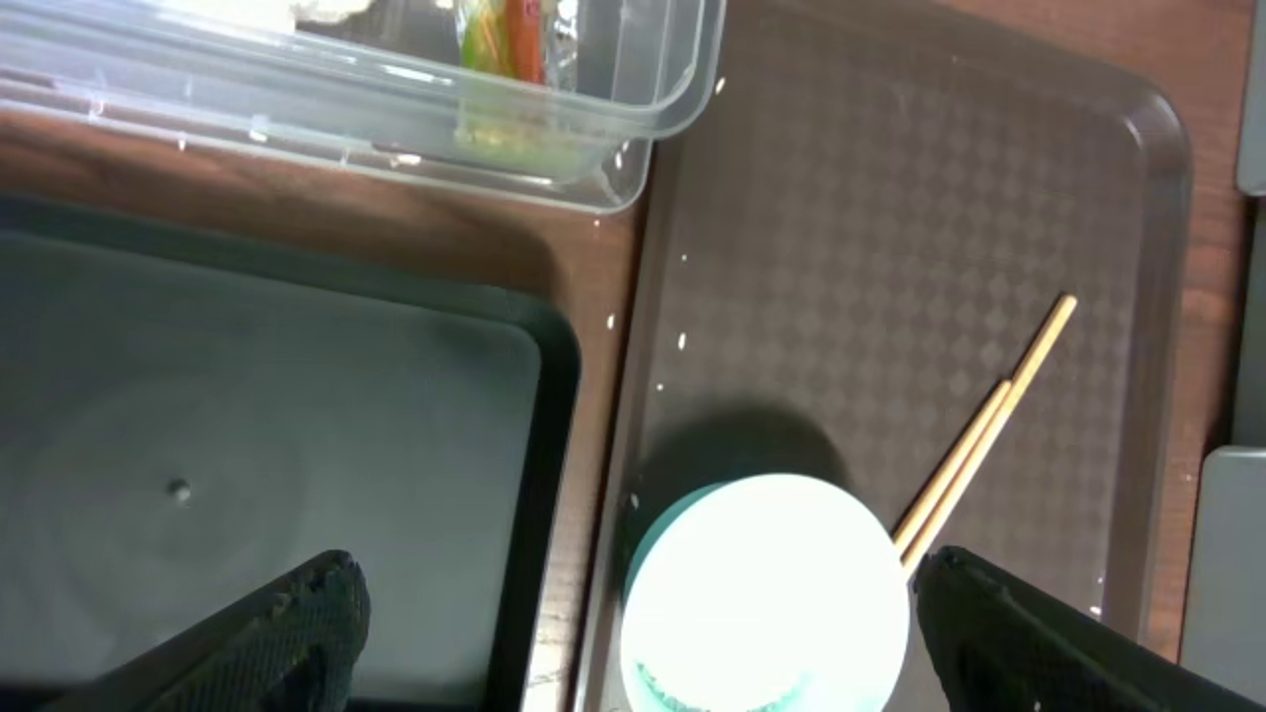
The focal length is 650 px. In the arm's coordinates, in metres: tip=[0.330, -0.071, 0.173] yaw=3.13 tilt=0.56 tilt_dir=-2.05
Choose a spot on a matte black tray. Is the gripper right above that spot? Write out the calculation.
Matte black tray: at (924, 175)
Where the gripper would land: (517, 452)
Error right in the picture ≈ 0.197 m
Error up in the picture ≈ 0.135 m
Picture right, in the arm's axes = (cos(yaw), sin(yaw)) = (cos(3.13), sin(3.13)) = (-1.000, 0.012)
Picture up, in the arm's axes = (-sin(yaw), cos(yaw)) = (-0.012, -1.000)
Move = error right × picture right + error up × picture up = 0.197 × (-1.000, 0.012) + 0.135 × (-0.012, -1.000) = (-0.199, -0.133) m
Target = tip + move = (0.330, -0.071) + (-0.199, -0.133) = (0.131, -0.204) m
Length of the move = √((-0.199)² + (-0.133)²) = 0.239 m
Lined up (within 0.02 m)? 0.239 ≥ 0.02, so no
